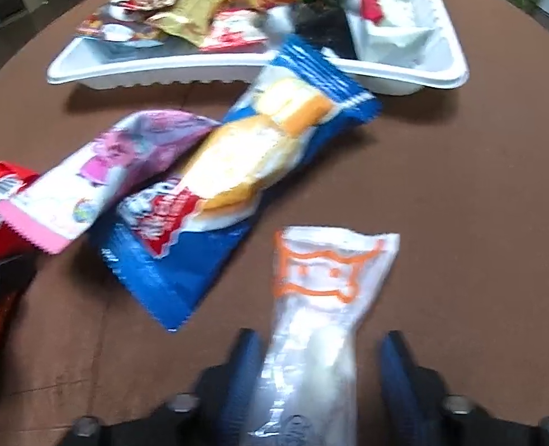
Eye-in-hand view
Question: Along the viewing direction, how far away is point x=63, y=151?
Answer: I'd estimate 21.5 cm.

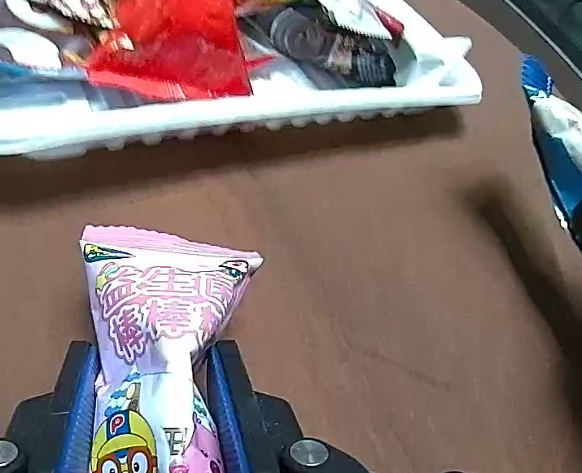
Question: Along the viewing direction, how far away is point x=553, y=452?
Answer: I'd estimate 19.1 cm.

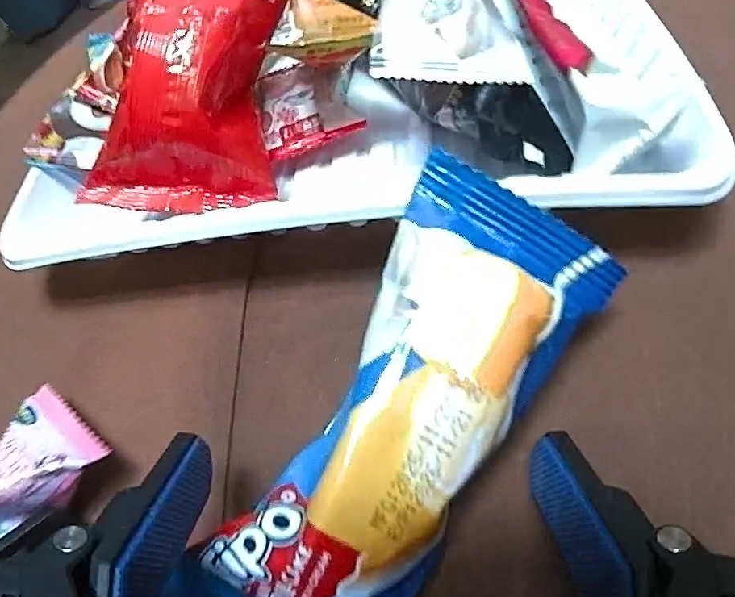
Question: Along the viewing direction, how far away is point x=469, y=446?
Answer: I'd estimate 10.6 cm.

